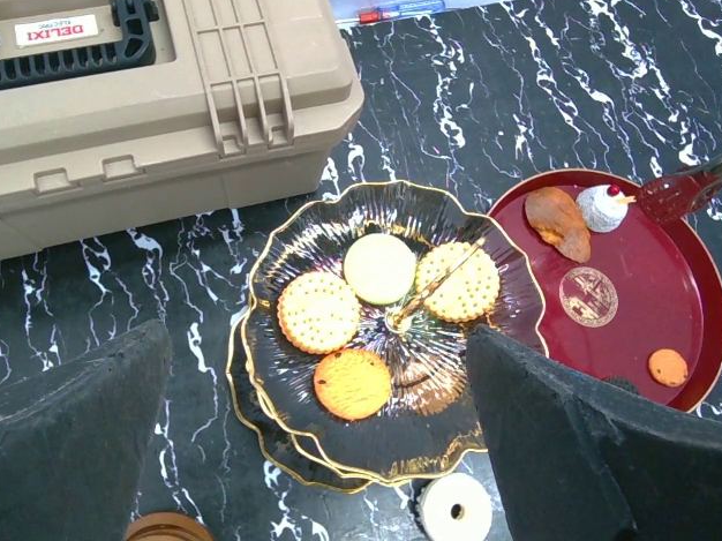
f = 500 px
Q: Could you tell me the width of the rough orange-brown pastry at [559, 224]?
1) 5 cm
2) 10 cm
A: 1
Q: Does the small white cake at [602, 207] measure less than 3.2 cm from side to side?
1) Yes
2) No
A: 2
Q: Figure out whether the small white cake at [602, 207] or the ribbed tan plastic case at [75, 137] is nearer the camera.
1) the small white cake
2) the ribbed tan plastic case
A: 2
